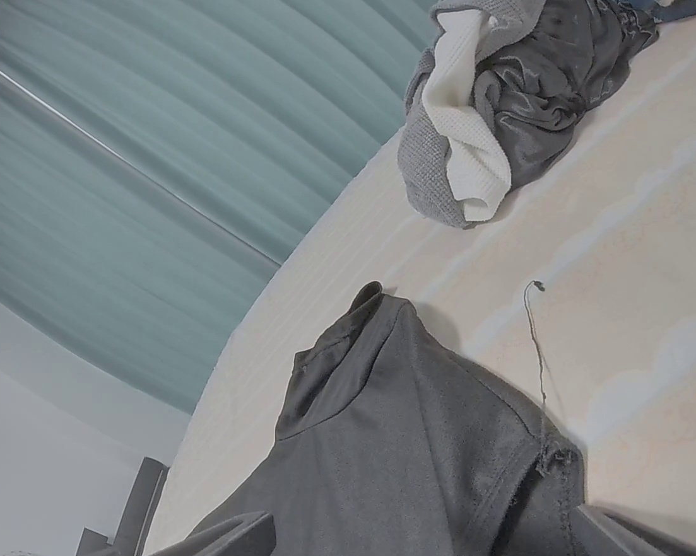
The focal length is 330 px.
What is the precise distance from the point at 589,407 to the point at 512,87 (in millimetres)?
210

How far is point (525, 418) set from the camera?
98 mm

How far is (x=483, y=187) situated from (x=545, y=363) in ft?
0.459

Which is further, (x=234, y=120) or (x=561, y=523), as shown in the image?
(x=234, y=120)

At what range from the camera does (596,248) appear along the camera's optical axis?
0.128 m

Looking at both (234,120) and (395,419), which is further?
(234,120)

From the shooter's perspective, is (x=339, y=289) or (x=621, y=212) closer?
(x=621, y=212)

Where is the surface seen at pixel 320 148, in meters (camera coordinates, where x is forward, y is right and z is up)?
(1.462, -0.132, 0.572)

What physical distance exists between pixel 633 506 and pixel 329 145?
1.552 meters

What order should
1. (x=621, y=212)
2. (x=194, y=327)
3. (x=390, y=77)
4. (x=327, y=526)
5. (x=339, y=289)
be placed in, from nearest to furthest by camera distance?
(x=621, y=212) → (x=327, y=526) → (x=339, y=289) → (x=390, y=77) → (x=194, y=327)

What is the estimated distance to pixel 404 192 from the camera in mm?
481

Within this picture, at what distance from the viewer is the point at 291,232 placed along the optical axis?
1.648m

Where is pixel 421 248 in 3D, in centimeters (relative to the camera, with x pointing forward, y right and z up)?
(29.5, 6.6, 2.8)

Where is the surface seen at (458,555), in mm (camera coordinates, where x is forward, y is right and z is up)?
(84, 36, -96)

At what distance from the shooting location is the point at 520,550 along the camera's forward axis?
0.234 ft

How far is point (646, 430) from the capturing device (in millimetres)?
65

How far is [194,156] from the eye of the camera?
1500 millimetres

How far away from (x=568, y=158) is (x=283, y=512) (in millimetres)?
331

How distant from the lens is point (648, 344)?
81mm

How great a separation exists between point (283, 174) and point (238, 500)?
142.4cm

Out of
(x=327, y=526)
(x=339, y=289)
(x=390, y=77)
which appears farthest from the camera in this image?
(x=390, y=77)

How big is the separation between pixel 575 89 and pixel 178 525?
2.832ft

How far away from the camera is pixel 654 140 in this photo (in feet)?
0.439
